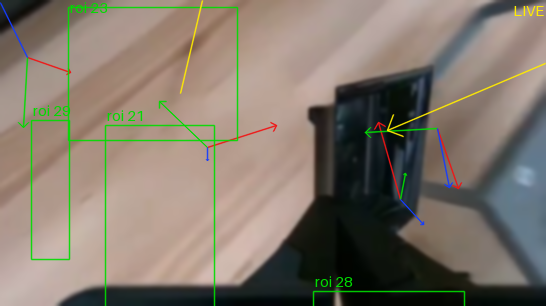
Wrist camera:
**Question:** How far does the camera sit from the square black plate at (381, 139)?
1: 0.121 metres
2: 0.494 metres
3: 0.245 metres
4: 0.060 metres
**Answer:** 1

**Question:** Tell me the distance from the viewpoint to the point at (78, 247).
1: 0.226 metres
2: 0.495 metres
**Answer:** 1

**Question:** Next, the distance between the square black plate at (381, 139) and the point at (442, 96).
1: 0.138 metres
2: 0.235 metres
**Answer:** 2

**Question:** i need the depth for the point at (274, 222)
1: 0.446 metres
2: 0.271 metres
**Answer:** 2

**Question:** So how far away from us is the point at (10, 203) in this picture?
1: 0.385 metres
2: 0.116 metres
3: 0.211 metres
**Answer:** 3

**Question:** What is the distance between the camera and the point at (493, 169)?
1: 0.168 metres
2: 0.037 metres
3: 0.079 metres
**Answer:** 1

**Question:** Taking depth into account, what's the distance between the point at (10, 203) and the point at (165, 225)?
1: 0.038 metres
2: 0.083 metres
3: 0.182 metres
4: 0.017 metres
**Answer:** 2

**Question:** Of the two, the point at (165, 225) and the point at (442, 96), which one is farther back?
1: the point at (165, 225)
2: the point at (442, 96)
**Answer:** 2

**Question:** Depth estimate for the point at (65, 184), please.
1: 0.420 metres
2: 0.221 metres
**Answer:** 2

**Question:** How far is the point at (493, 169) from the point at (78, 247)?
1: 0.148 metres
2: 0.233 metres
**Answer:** 2

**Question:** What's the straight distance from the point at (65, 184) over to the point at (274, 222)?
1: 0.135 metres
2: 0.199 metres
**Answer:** 1

